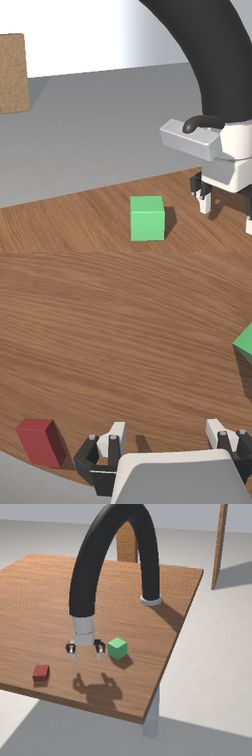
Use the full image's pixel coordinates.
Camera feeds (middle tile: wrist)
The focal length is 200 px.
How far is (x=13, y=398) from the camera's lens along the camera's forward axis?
0.205 m

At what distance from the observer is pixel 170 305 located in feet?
0.495

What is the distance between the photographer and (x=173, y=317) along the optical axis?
15.4cm

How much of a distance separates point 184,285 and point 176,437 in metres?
0.144

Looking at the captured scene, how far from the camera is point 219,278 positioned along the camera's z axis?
13.7cm

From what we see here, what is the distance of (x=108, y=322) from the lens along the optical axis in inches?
6.40

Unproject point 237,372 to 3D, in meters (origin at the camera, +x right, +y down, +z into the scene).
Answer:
(0.100, -0.004, 0.163)

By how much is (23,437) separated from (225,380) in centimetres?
21.1

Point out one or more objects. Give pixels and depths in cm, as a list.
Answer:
- block (41, 442): 19.4 cm

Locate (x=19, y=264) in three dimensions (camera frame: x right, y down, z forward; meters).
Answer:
(-0.103, -0.103, 0.152)

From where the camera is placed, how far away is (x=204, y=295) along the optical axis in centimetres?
14.4

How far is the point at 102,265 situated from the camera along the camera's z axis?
14.6cm

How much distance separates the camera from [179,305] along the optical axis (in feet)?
0.492

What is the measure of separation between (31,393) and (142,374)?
0.389ft
